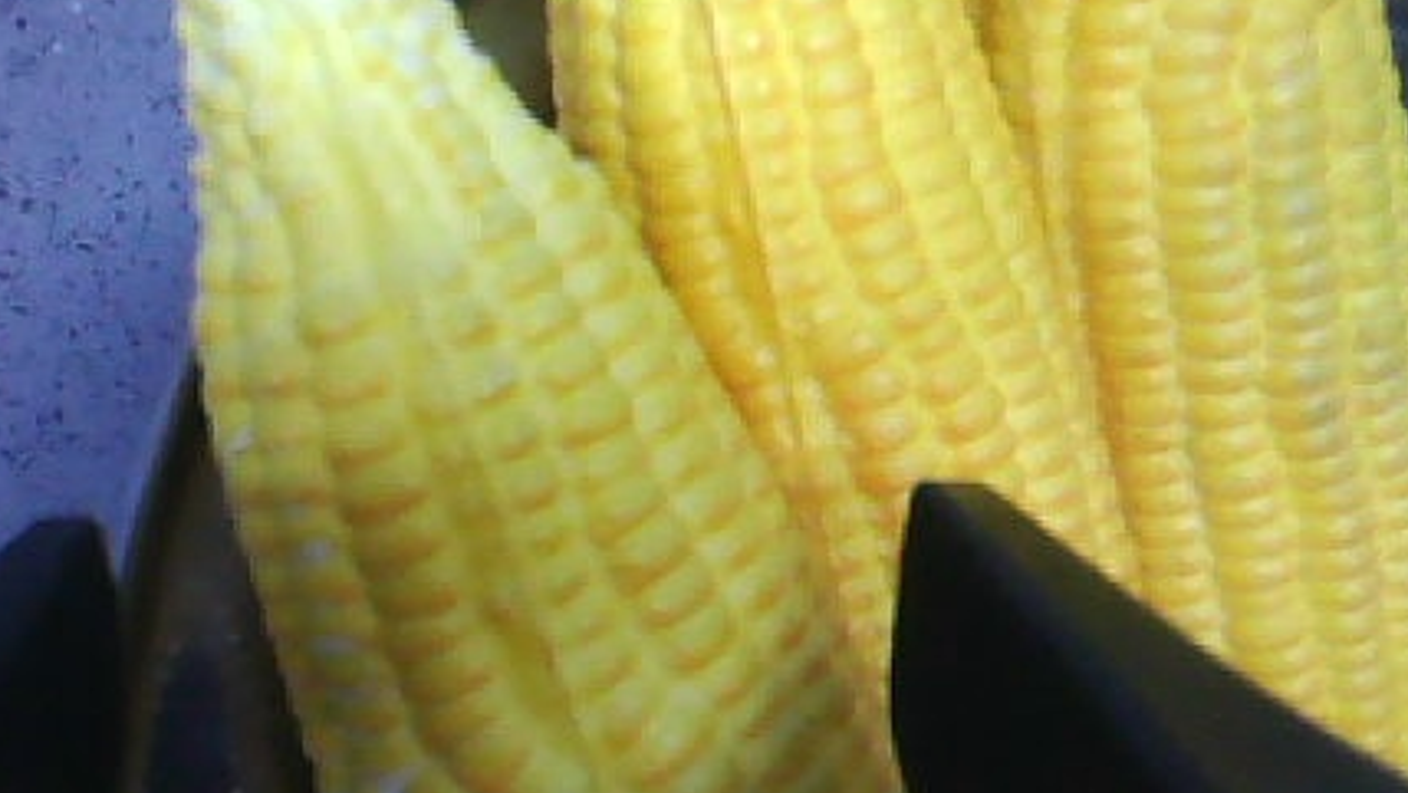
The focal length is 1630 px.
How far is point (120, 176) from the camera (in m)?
0.30
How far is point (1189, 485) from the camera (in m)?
0.18
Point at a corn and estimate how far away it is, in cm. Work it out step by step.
Location: (590, 728)
Opposite edges: (240, 535), (722, 389)
Span in pixels = √((722 - 240)² + (535 - 389)²) = 504 px
Real span ≈ 4.0 cm
Depth = focal length × real span / span in pixels = 1630 × 4.0 / 504 = 12.9 cm
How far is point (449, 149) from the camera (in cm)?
12.3
